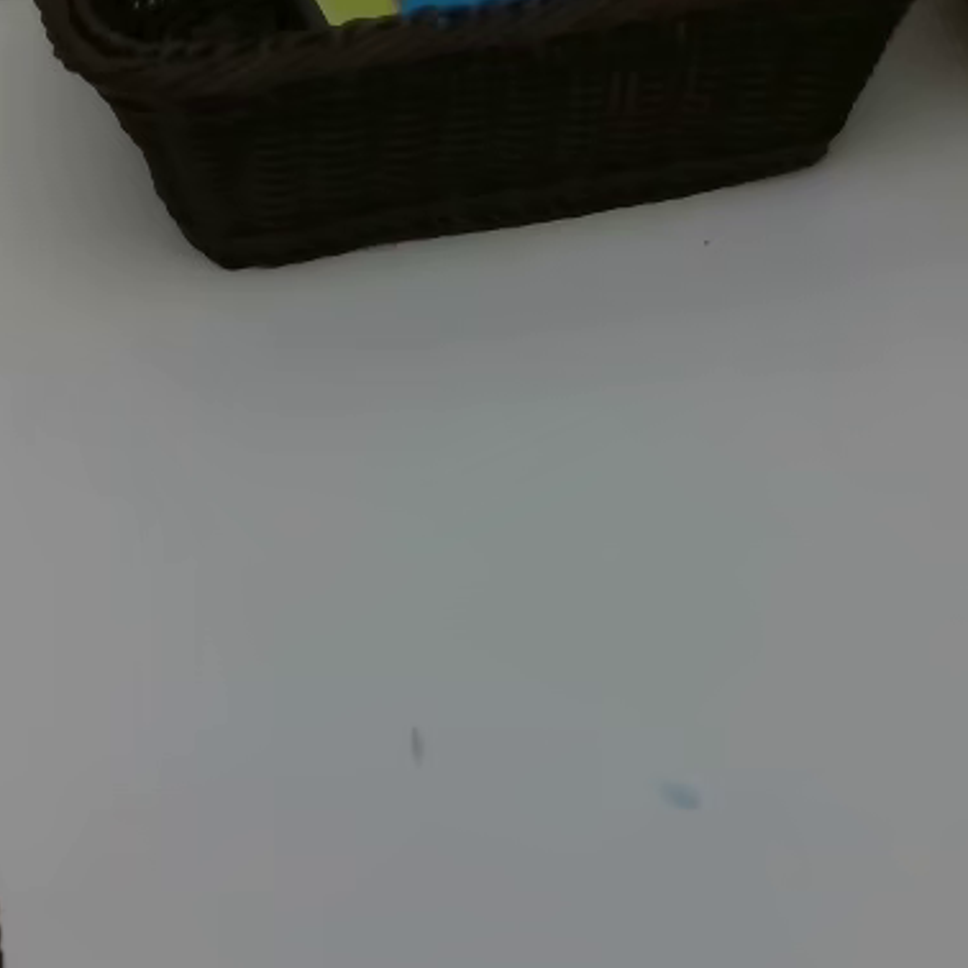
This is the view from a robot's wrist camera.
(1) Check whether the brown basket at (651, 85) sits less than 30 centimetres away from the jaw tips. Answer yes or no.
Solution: no
